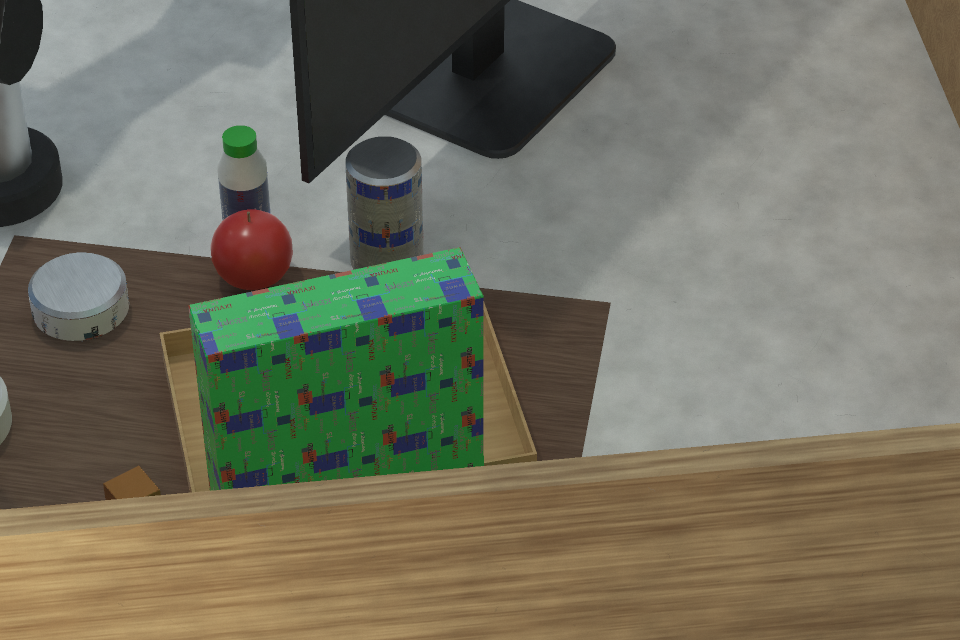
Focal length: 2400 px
**Question:** What's the camera-distance offset of the can at pixel column 384, row 201 beyond the spot at pixel column 262, row 473?
A. 1.0 feet
B. 1.8 feet
C. 2.9 feet
**Answer:** A. 1.0 feet

**Question:** What's the camera's distance to the bottle at pixel column 242, row 173?
A. 10.5 feet
B. 4.6 feet
C. 7.0 feet
**Answer:** C. 7.0 feet

**Question:** What's the spatial distance between the spot at pixel column 419, row 59 and the bottle at pixel column 242, row 173?
A. 0.7 feet
B. 2.2 feet
C. 1.2 feet
**Answer:** A. 0.7 feet

**Question:** Of the spot at pixel column 623, row 631 and the spot at pixel column 601, row 445, which lies nearer to the camera?
A. the spot at pixel column 623, row 631
B. the spot at pixel column 601, row 445
**Answer:** A. the spot at pixel column 623, row 631

**Question:** I'd like the distance from the camera to the spot at pixel column 598, row 540.
A. 4.5 feet
B. 2.6 feet
**Answer:** A. 4.5 feet

**Question:** Quick one: depth of the spot at pixel column 419, row 59?
A. 7.2 feet
B. 3.3 feet
C. 4.9 feet
**Answer:** A. 7.2 feet

